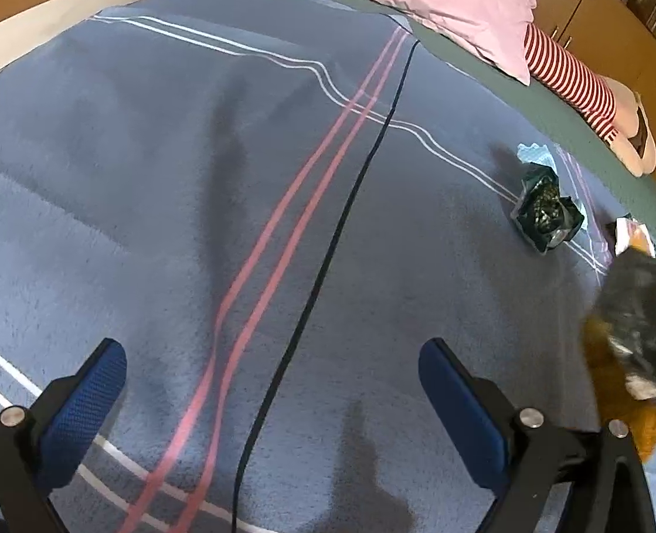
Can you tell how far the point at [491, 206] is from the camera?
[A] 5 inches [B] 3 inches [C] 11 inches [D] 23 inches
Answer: C
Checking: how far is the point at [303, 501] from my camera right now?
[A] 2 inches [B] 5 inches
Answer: B
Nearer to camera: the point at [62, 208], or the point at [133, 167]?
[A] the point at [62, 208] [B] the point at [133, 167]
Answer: A
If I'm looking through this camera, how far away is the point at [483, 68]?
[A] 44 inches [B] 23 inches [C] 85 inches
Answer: B
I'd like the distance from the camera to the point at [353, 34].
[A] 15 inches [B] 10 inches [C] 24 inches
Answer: A
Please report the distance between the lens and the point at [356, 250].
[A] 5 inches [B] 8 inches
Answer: B
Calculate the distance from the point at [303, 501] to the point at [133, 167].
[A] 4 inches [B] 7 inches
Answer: B
